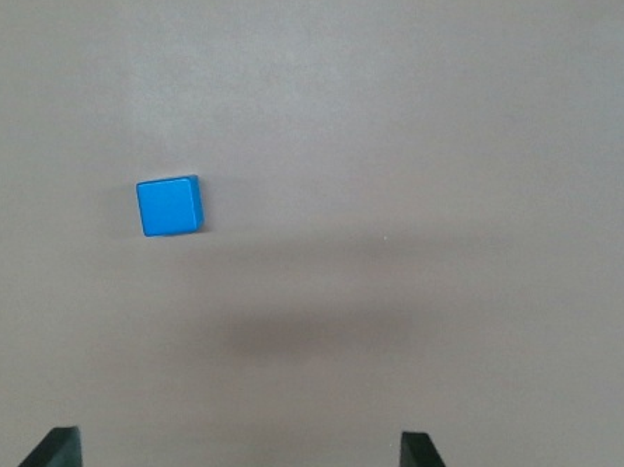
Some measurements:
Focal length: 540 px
### How far is point (185, 411) to point (69, 180) in cm? No need to be exact.
approx 27 centimetres

### Camera-to-blue block range in cm? No need to be exact.
I'd say 49 centimetres.

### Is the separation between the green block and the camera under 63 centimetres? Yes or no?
No green block in view, so I can't say.

### In this picture, how far from the camera is point (136, 198) in cm? No need to be exact.
I'd say 53 centimetres.

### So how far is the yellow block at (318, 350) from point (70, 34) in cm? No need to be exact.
There isn't a yellow block in this view.

